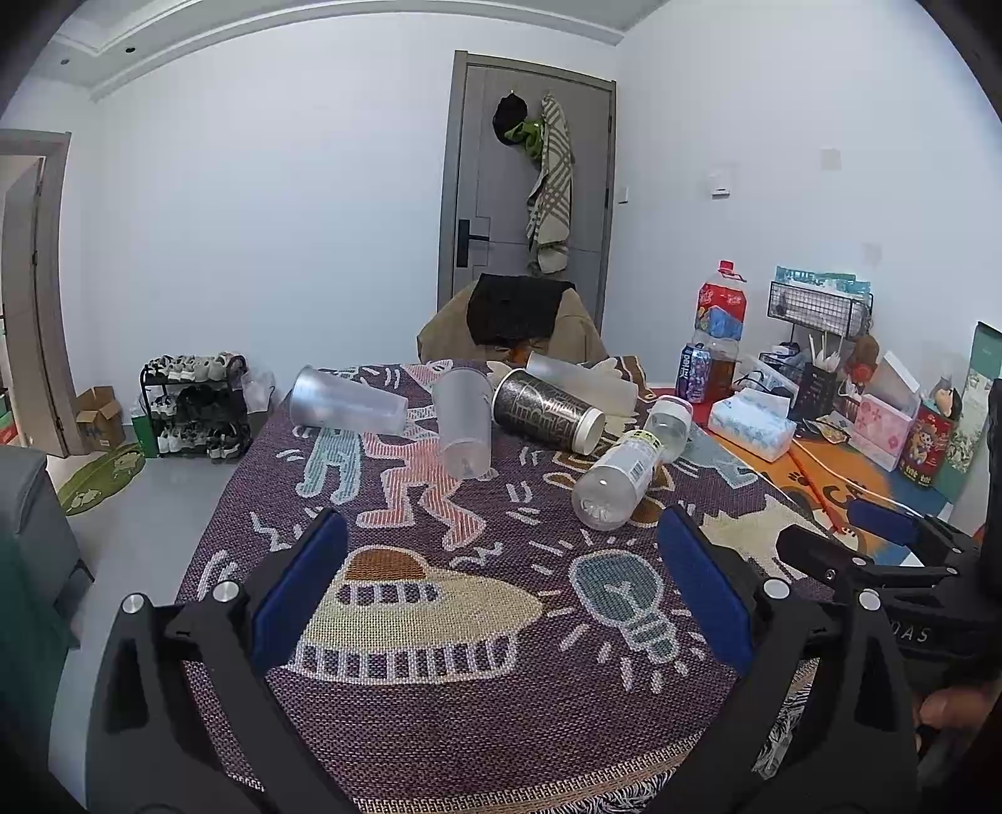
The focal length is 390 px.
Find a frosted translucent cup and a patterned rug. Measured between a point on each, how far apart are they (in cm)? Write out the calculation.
Frosted translucent cup: at (461, 397), depth ≈ 48.8 cm
Patterned rug: at (471, 665), depth ≈ 21.8 cm
Gap across the image ≈ 18.9 cm
Depth gap = 48.8 - 21.8 = 27.0 cm
Straight-line distance = √(gap across the image² + depth gap²) = √(18.9² + 27.0²) = 33.0 cm
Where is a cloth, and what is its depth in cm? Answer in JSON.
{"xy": [548, 233], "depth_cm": 169.4}
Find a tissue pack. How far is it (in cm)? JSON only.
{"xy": [753, 419], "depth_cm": 52.9}
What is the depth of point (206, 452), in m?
1.62
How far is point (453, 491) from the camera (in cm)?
41.2
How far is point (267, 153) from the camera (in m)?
1.34
